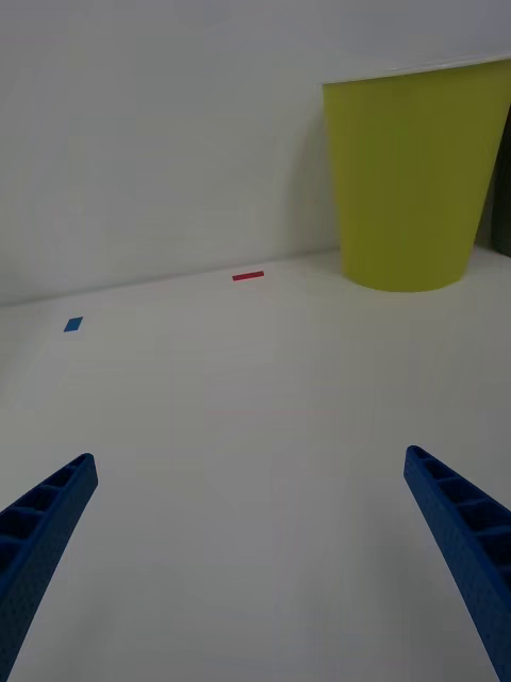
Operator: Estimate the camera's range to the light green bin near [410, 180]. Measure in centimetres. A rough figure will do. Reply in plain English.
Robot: It's 42 centimeters away.
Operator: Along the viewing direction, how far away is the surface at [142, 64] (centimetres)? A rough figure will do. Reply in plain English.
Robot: Roughly 49 centimeters from the viewpoint.
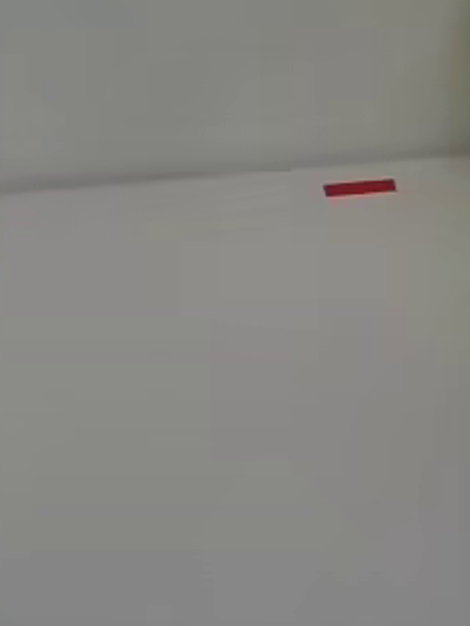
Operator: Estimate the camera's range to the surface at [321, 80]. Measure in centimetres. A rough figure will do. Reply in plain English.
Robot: It's 57 centimeters away.
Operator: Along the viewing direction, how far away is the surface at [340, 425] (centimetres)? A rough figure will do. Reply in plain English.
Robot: Roughly 36 centimeters from the viewpoint.
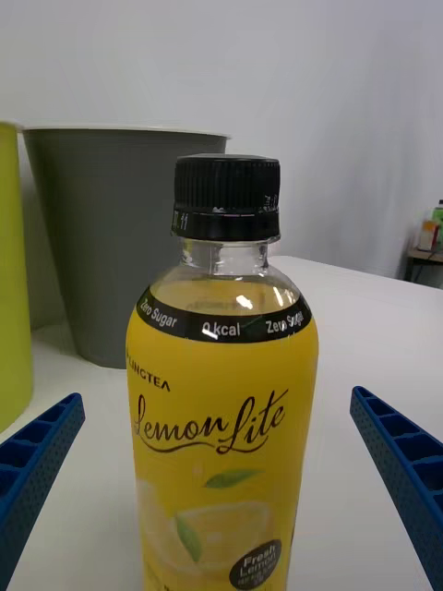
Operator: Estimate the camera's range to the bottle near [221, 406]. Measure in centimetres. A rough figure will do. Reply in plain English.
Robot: It's 9 centimeters away.
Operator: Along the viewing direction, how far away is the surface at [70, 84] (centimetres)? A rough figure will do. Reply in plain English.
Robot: Roughly 42 centimeters from the viewpoint.
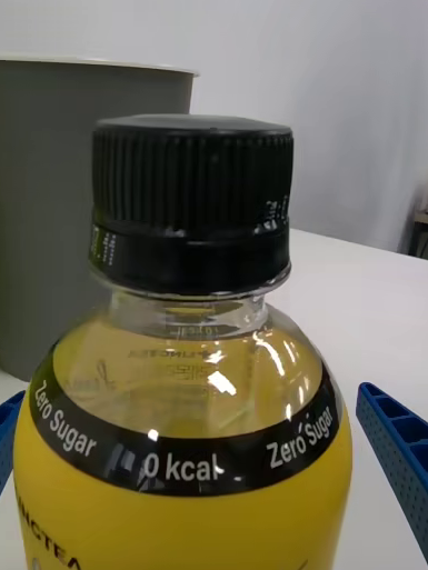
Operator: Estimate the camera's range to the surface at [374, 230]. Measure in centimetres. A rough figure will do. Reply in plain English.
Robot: It's 128 centimeters away.
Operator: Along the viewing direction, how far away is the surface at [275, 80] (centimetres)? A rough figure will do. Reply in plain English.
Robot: Roughly 71 centimeters from the viewpoint.
